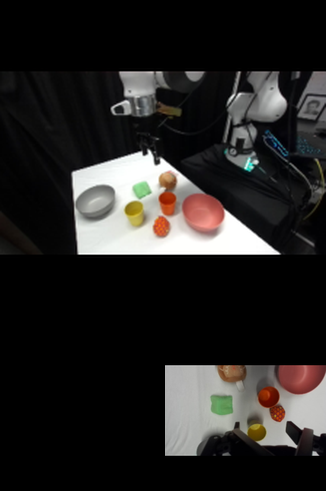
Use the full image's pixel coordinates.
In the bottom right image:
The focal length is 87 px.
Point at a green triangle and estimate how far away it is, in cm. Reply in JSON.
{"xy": [222, 404], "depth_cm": 36.4}
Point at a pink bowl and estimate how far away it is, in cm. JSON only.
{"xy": [299, 378], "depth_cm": 37.5}
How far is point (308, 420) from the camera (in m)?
0.429
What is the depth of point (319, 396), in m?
0.400
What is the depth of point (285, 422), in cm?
42.9
